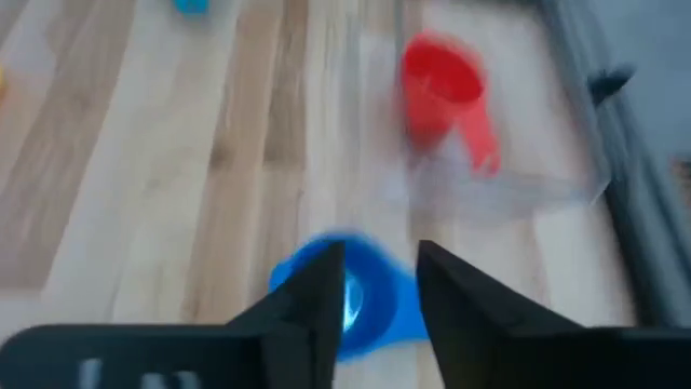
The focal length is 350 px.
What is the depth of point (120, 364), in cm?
3.4
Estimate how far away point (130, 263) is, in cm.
25.0
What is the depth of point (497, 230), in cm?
33.0
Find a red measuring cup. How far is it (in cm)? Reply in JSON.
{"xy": [443, 75], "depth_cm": 36.1}
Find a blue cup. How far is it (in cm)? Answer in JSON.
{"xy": [382, 314], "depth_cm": 24.0}
